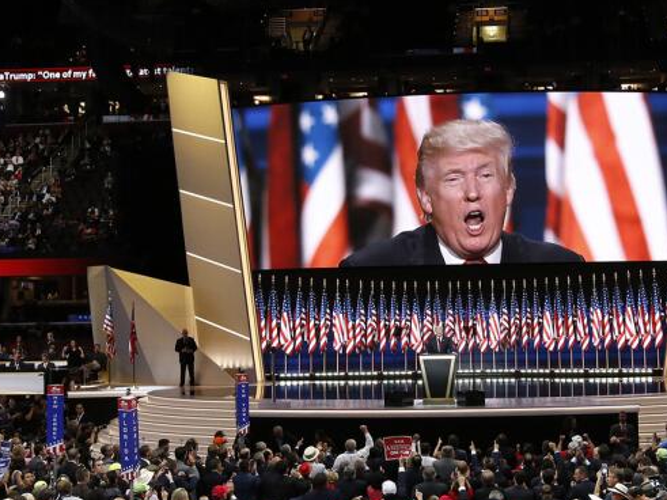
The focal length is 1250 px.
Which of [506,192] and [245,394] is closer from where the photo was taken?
[245,394]

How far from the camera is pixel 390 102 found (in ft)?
107

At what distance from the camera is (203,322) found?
1352 inches

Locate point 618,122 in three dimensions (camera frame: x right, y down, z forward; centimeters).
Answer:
(734, -328, 3163)

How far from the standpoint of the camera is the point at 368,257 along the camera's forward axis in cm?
3265

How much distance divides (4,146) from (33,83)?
10.8 ft

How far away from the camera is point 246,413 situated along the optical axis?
2285 centimetres

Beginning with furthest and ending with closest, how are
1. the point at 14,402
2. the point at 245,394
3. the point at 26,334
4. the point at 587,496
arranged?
the point at 26,334 > the point at 14,402 > the point at 245,394 > the point at 587,496

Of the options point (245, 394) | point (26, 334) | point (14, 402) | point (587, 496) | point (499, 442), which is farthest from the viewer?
point (26, 334)

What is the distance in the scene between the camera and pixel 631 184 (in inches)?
1245

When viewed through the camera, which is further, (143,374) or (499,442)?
(143,374)

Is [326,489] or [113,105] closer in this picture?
[326,489]

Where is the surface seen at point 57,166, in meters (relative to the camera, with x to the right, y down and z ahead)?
(-9.17, -2.80, 43.15)

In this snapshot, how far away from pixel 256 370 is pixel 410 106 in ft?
26.1

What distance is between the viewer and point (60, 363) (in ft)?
109

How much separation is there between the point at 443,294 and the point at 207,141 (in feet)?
24.1

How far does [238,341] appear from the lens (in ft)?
109

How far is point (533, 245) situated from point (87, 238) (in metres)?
13.7

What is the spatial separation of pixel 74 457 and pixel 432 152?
53.2ft

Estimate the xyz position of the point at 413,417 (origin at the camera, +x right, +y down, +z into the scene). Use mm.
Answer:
(1553, 3238, 24068)

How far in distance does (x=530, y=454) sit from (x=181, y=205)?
19.0 metres

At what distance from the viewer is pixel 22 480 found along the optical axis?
14934 mm

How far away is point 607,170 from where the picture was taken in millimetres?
31685
